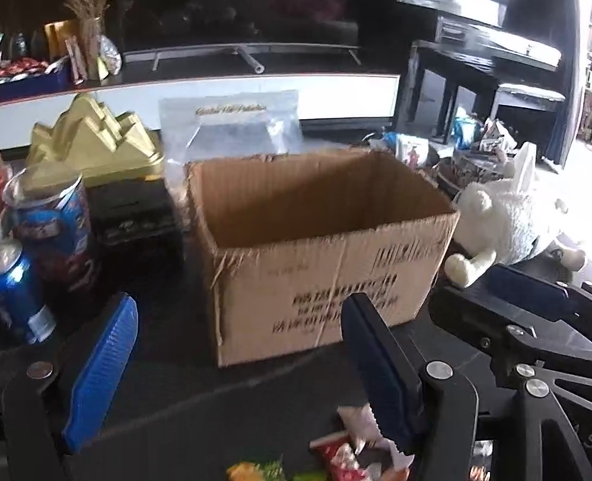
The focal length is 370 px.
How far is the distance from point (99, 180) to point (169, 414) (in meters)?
0.305

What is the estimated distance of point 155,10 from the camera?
1.232 metres

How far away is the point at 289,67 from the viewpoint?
55.21 inches

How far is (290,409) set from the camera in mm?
319

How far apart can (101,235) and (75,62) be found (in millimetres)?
1198

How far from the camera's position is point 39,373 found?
7.0 cm

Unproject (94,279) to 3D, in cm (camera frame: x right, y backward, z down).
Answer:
(-24.3, -39.5, 5.2)

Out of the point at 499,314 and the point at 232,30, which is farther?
the point at 232,30

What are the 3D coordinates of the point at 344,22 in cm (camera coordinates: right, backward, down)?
(27.6, -155.0, -104.8)

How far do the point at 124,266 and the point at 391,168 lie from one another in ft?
1.113

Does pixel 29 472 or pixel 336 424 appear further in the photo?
pixel 336 424

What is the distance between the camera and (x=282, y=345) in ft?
1.130

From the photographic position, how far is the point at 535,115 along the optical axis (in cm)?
187.3

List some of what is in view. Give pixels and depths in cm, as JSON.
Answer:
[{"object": "blue can", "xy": [12, 288], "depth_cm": 26.1}, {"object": "blue snack tub", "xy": [54, 229], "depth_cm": 31.6}, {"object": "open cardboard box", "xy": [321, 241], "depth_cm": 27.1}, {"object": "black case", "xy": [137, 217], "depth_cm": 39.6}]

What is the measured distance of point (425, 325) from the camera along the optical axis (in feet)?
1.346

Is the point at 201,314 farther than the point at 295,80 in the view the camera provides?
No

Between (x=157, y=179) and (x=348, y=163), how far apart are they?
0.243m

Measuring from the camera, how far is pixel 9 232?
1.003ft
